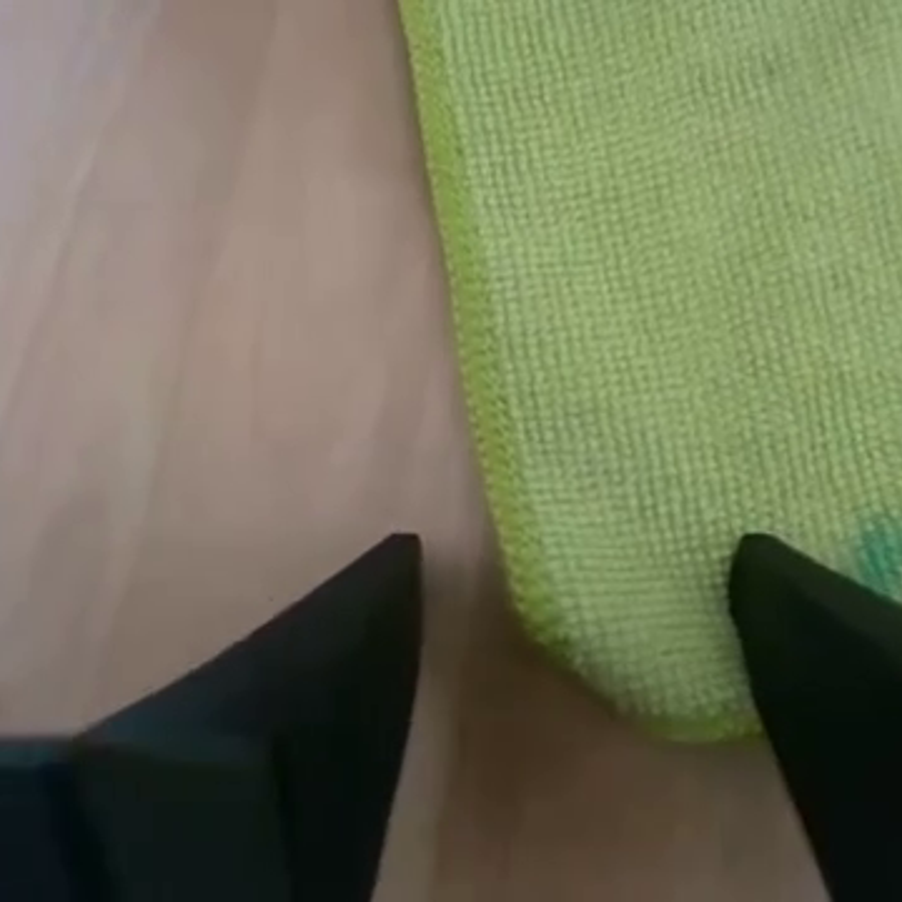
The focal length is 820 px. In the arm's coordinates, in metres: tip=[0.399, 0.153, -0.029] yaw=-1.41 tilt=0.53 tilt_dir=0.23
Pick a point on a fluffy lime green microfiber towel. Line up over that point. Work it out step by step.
Fluffy lime green microfiber towel: at (883, 241)
Going straight down, the gripper lands at: (586, 593)
Gap right in the image ≈ 0.036 m
Gap up in the image ≈ 0.044 m
Image right, in the arm's axes = (cos(yaw), sin(yaw)) = (cos(-1.41), sin(-1.41)) = (0.160, -0.987)
Image up, in the arm's axes = (-sin(yaw), cos(yaw)) = (0.987, 0.160)
Move = gap right × image right + gap up × image up = 0.036 × (0.160, -0.987) + 0.044 × (0.987, 0.160) = (0.049, -0.028) m
Goal = tip + move = (0.399, 0.153) + (0.049, -0.028) = (0.448, 0.125) m
Length of the move = √(0.049² + (-0.028)²) = 0.056 m
Lined up to begin with (within 0.02 m)? 0.056 ≥ 0.02, so no
